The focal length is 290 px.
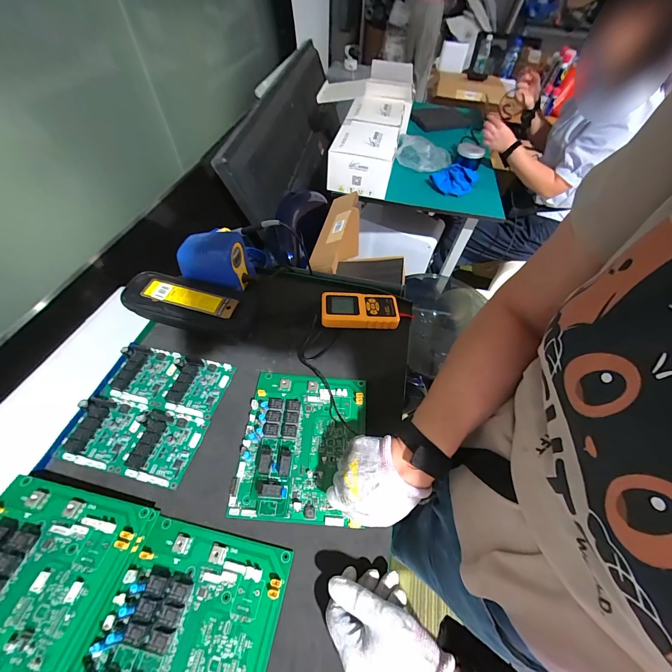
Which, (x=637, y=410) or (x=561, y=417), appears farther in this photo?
(x=561, y=417)

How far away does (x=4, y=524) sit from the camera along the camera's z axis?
327mm

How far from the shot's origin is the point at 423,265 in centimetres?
125.5

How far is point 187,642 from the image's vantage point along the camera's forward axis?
0.978 ft

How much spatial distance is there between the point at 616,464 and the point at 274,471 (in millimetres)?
346

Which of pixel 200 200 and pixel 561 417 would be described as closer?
pixel 561 417

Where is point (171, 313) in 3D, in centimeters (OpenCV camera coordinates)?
(-28.2, -3.9, 50.5)

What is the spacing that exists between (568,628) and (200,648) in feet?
1.118

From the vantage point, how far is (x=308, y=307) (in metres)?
0.565

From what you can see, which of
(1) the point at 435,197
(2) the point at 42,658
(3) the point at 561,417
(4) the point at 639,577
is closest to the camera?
(4) the point at 639,577

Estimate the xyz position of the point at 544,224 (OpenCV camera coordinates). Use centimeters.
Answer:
(81.8, -43.7, 115.0)

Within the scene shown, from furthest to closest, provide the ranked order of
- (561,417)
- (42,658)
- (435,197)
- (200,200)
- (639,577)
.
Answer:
1. (200,200)
2. (435,197)
3. (42,658)
4. (561,417)
5. (639,577)

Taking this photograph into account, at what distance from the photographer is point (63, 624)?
28.6 cm

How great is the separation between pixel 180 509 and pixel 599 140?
54.09 inches

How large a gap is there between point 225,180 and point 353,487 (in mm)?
958

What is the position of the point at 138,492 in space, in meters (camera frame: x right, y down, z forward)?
(-0.253, 0.202, 0.378)

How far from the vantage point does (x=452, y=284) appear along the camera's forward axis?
1226 mm

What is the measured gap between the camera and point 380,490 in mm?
306

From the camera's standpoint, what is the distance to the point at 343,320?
526mm

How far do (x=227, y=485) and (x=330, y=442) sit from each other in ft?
0.478

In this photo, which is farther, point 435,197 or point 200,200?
point 200,200

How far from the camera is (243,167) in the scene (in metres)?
0.959

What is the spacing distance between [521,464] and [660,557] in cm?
13.3
